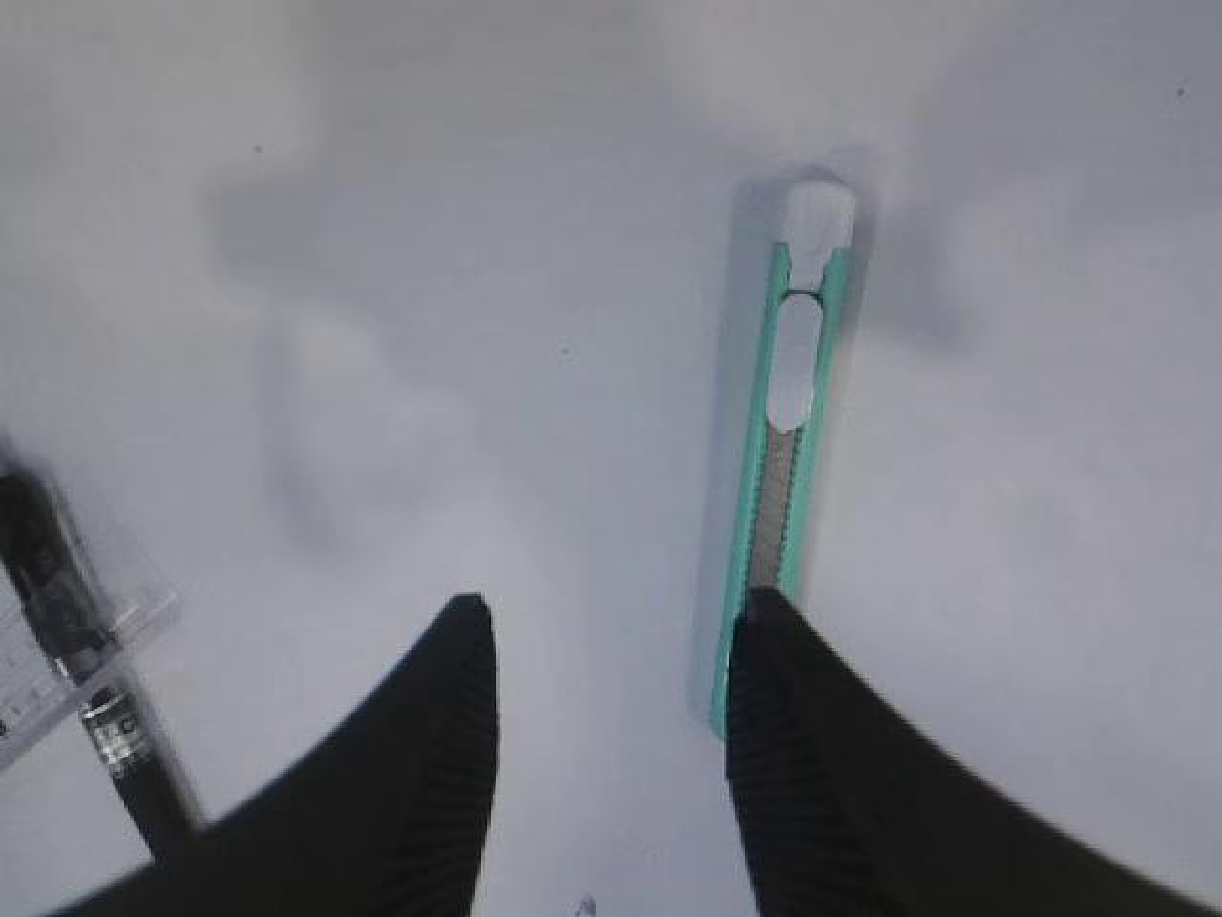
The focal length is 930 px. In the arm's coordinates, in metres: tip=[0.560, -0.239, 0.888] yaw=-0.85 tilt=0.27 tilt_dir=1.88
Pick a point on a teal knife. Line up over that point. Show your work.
Teal knife: pixel (787, 453)
Where the gripper would land: (700, 410)
Offset right in the picture ≈ 0.019 m
Offset up in the picture ≈ -0.005 m
Picture right, in the arm's axes = (cos(yaw), sin(yaw)) = (cos(-0.85), sin(-0.85)) = (0.660, -0.751)
Picture up, in the arm's axes = (-sin(yaw), cos(yaw)) = (0.751, 0.660)
Move = offset right × picture right + offset up × picture up = 0.019 × (0.660, -0.751) + (-0.005) × (0.751, 0.660) = (0.009, -0.018) m
Goal = tip + move = (0.560, -0.239) + (0.009, -0.018) = (0.569, -0.257) m
Length of the move = √(0.009² + (-0.018)²) = 0.02012 m
Already lined up (within 0.02 m)? 0.02012 ≥ 0.02, so no
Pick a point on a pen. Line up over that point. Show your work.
Pen: pixel (77, 660)
Where the gripper would land: (700, 410)
Offset right in the picture ≈ -0.158 m
Offset up in the picture ≈ -0.074 m
Picture right, in the arm's axes = (cos(yaw), sin(yaw)) = (cos(-0.85), sin(-0.85)) = (0.660, -0.751)
Picture up, in the arm's axes = (-sin(yaw), cos(yaw)) = (0.751, 0.660)
Move = offset right × picture right + offset up × picture up = -0.158 × (0.660, -0.751) + (-0.074) × (0.751, 0.660) = (-0.160, 0.070) m
Goal = tip + move = (0.560, -0.239) + (-0.160, 0.070) = (0.400, -0.169) m
Length of the move = √((-0.160)² + 0.070²) = 0.175 m
Already lined up (within 0.02 m)? 0.175 ≥ 0.02, so no
